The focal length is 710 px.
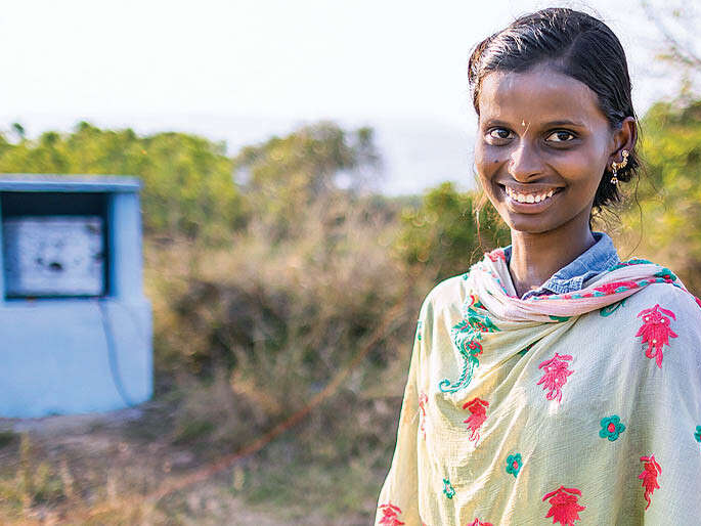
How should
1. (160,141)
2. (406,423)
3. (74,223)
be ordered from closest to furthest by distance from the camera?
(406,423) < (74,223) < (160,141)

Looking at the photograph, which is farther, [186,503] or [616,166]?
[186,503]

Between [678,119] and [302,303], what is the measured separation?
3889 millimetres

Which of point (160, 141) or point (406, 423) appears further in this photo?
point (160, 141)

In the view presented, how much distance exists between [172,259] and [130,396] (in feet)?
5.25

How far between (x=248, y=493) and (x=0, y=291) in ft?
8.34

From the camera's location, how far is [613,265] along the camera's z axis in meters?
1.23

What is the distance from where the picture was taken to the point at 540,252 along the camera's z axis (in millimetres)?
1321

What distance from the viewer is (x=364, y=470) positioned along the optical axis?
425 cm

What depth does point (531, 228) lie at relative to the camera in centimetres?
125

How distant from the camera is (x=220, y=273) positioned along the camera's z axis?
6.62 m

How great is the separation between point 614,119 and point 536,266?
0.30 metres

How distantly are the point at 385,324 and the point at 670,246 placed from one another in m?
3.24

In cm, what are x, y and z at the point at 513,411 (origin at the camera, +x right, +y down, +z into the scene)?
(28, 25, 121)

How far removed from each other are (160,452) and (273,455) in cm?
73

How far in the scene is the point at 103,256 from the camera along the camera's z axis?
5.73 metres

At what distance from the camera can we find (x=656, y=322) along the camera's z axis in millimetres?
1050

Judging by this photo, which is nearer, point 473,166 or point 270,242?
point 473,166

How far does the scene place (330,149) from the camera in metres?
17.4

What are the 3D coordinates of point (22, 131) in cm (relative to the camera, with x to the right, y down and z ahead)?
(-146, -58, 320)

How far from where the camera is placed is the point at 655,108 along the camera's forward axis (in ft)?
20.7

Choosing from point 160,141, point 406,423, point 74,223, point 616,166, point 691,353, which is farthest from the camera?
point 160,141

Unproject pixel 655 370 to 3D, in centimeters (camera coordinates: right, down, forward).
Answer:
(45, 16, 103)
